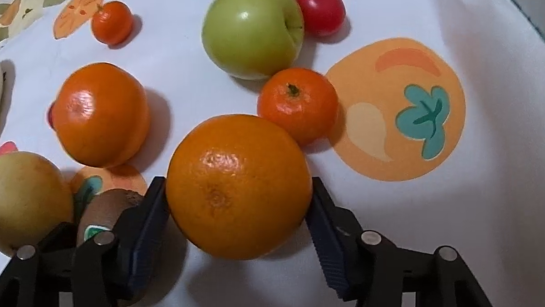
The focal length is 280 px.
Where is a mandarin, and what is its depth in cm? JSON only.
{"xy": [297, 104], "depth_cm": 11.8}
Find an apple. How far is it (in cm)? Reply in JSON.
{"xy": [252, 29], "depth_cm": 12.5}
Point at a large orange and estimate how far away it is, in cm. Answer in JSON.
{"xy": [238, 186], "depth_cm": 9.4}
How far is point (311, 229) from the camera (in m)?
0.101
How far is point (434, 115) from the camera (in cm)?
12.1
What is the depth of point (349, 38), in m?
0.156
